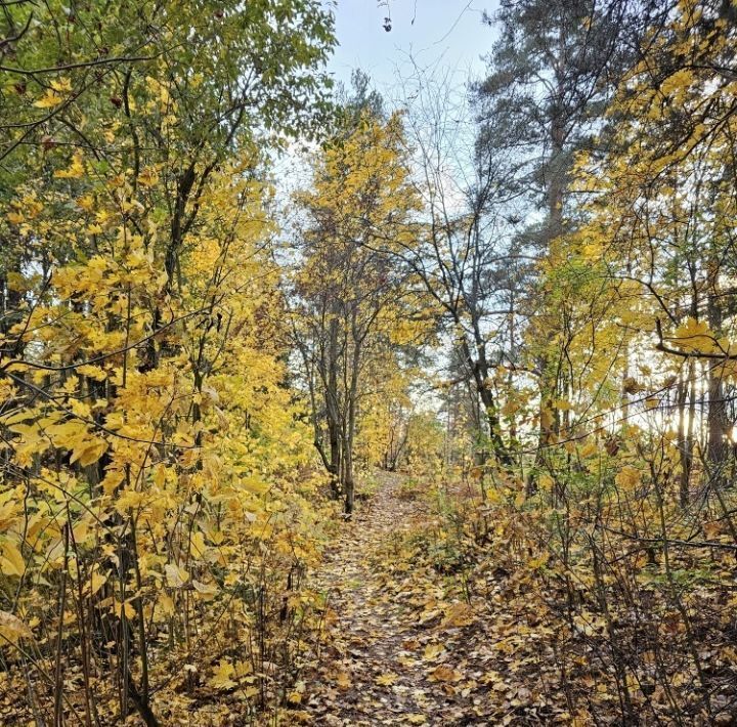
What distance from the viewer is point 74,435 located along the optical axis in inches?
84.9

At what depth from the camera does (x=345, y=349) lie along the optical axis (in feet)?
39.3

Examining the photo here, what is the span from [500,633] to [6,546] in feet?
15.0

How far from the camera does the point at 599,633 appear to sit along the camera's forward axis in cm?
387

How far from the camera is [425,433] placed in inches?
909

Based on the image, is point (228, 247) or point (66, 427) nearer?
point (66, 427)

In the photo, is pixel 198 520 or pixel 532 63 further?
pixel 532 63

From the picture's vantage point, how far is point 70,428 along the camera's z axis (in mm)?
2125

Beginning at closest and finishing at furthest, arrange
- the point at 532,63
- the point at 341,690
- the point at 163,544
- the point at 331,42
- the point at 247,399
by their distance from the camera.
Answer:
the point at 163,544 < the point at 341,690 < the point at 331,42 < the point at 532,63 < the point at 247,399

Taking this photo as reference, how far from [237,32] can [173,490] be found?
3956mm

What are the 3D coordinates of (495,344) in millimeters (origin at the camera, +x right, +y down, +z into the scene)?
(2242, -333, 8812)

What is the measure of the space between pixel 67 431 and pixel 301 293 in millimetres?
10378

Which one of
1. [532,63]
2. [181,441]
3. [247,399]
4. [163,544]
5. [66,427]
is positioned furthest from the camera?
[247,399]

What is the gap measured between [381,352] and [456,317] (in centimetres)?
852

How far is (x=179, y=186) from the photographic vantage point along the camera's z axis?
4.95 m

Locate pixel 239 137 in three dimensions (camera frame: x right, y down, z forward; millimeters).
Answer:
(-1410, -2458, 5457)

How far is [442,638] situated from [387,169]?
27.1ft

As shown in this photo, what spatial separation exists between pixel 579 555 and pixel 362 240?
709cm

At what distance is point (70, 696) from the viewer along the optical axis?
11.6 feet

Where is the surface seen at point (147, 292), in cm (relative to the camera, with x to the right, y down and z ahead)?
(-132, -43, 300)

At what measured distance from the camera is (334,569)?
811 cm

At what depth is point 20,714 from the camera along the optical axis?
3295 mm

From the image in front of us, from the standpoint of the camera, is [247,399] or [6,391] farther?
[247,399]
